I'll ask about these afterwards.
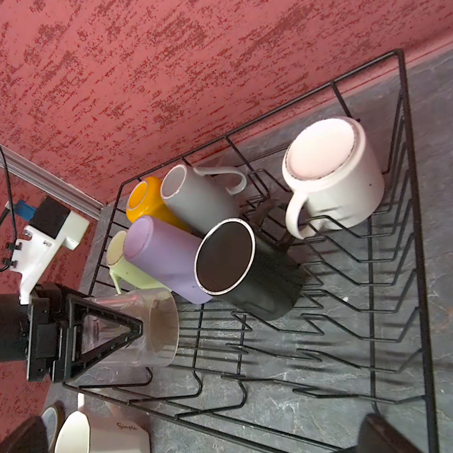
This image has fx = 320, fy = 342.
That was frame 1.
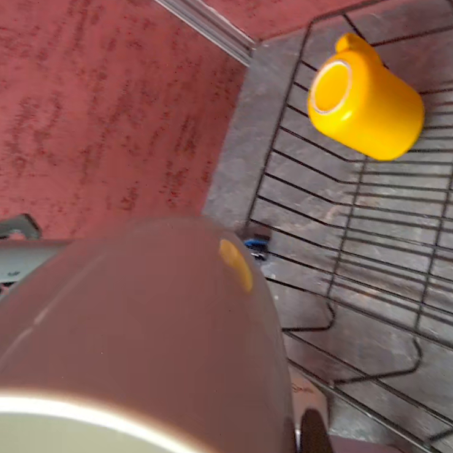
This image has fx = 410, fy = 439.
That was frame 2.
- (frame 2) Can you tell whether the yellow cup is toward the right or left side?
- Right
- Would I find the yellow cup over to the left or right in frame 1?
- Left
